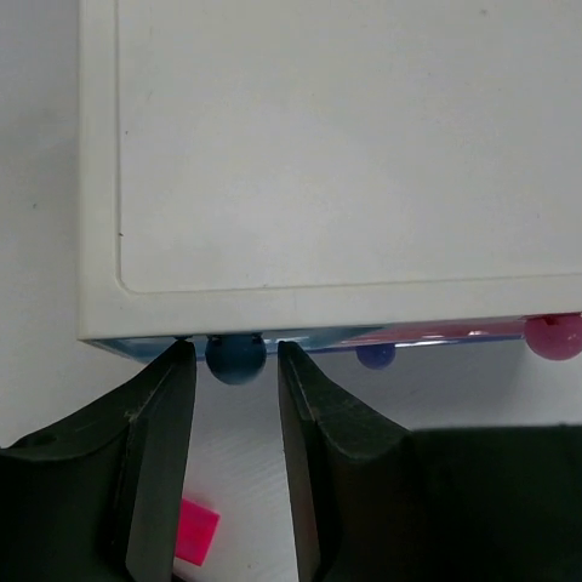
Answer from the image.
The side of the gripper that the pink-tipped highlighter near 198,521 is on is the left.
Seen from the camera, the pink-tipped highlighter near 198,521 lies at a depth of 23.6 centimeters.
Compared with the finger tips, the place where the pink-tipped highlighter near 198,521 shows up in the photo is lower.
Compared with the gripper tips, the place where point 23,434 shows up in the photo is lower.
